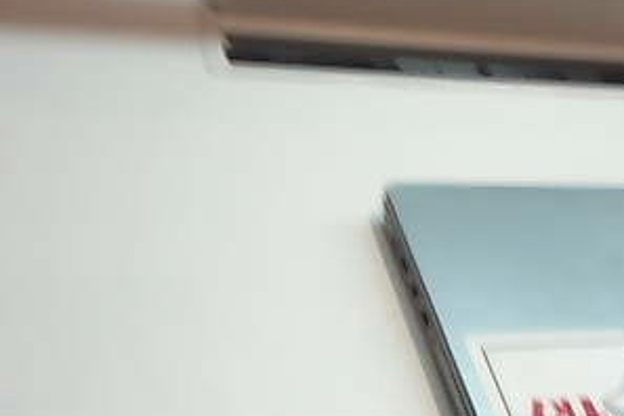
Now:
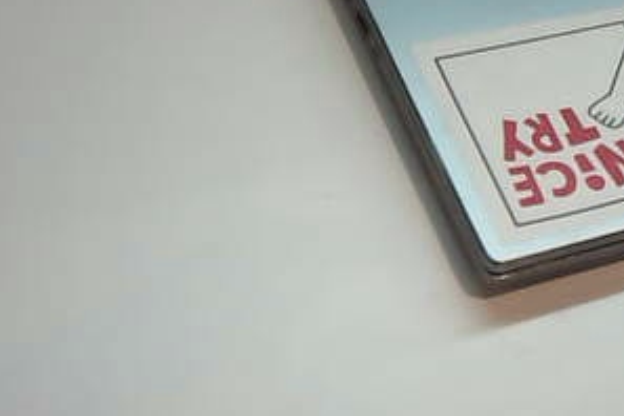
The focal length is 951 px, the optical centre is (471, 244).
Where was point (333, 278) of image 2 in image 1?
out of view
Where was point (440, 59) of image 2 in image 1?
[486, 350]
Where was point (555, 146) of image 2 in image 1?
out of view
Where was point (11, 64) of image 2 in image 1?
[146, 315]
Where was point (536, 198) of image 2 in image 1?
out of view
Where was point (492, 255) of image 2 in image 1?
out of view
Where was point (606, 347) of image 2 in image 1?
out of view
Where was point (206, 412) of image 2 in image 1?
out of view
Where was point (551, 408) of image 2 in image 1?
out of view
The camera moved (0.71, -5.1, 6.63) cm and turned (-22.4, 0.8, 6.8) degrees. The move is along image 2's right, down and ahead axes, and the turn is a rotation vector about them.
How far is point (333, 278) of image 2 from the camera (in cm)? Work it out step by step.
Same point in image 1: out of view, so can't triangulate
Depth ≈ 30.4 cm
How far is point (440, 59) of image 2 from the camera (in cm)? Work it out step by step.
Same point in image 1: (486, 350)
Lens distortion: small
With the camera's turn undone = (486, 350) rotated by (22.4, -0.8, -6.8) degrees = (463, -30)
Parallax in y = -30 - 59 = -89 px
Pixels from centre = -30 - 244 = -274 px
Depth = (focal length × move down - pixels from centre × move ahead) / parallax = (951 × (-5.1) - (-274) × 6.63) / (-89) = (-4850.1 - (-1816.62)) / (-89) = -3033.48 / (-89) = 34.1 cm
